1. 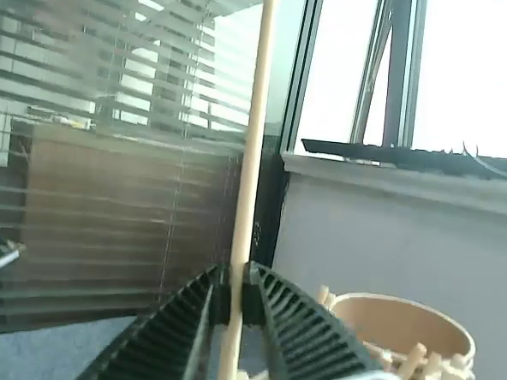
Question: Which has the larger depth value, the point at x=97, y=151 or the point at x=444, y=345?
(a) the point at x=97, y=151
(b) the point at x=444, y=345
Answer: (a) the point at x=97, y=151

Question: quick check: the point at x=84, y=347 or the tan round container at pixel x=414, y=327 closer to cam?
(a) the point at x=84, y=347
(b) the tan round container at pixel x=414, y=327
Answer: (b) the tan round container at pixel x=414, y=327

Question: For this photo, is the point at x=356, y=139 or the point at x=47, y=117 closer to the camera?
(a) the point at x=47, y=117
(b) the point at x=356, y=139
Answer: (a) the point at x=47, y=117

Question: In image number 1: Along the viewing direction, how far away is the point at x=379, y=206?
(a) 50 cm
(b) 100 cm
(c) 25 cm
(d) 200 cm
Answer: (a) 50 cm

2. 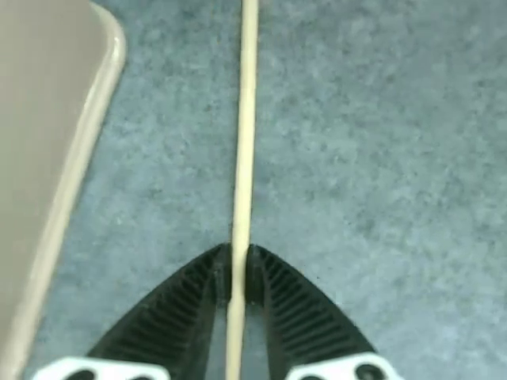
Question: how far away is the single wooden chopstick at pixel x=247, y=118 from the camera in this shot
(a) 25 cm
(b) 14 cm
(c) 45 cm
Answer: (b) 14 cm

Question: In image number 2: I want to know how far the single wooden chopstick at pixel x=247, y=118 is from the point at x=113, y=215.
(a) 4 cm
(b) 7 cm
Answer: (b) 7 cm

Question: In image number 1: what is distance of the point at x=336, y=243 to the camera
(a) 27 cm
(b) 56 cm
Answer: (b) 56 cm

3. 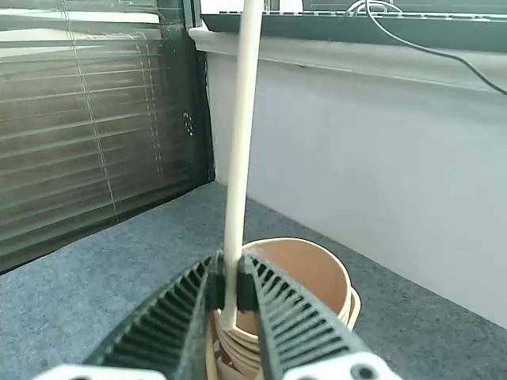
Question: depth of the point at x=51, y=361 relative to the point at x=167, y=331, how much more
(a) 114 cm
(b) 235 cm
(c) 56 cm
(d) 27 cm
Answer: (d) 27 cm

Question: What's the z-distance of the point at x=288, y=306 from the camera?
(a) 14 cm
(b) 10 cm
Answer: (b) 10 cm

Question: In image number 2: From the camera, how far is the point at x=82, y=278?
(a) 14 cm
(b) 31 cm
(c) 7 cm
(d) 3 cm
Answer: (a) 14 cm

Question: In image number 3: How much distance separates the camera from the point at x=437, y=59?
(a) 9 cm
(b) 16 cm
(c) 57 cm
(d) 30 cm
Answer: (d) 30 cm

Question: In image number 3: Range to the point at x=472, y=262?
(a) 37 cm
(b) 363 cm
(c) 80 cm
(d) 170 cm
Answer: (a) 37 cm

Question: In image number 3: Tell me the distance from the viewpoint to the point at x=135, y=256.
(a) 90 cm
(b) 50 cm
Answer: (b) 50 cm

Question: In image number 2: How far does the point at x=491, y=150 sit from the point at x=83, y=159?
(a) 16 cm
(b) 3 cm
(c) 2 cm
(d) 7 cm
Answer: (a) 16 cm

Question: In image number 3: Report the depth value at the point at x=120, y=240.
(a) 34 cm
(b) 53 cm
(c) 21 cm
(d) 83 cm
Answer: (b) 53 cm

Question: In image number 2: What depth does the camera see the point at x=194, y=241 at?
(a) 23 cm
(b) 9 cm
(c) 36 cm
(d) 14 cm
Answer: (d) 14 cm

